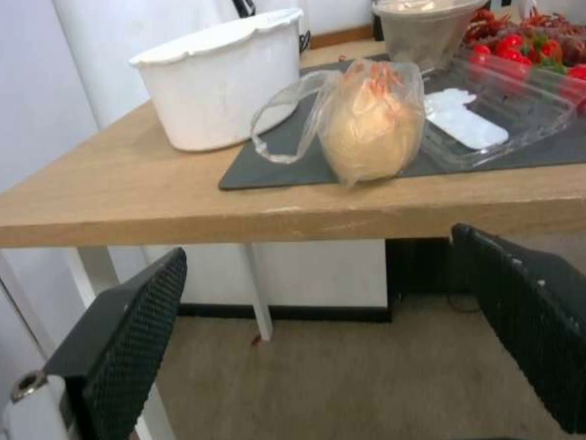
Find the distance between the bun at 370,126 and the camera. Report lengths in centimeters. about 23.7 cm
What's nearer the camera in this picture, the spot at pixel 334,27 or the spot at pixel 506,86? the spot at pixel 506,86
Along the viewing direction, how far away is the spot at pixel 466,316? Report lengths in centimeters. about 104.1 cm
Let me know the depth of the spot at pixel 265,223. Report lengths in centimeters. about 26.9 cm
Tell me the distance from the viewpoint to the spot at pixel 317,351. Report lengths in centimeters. about 104.0 cm
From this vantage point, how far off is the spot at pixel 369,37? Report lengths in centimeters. about 75.0 cm
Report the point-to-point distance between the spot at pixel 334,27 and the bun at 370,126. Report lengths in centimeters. about 62.0 cm
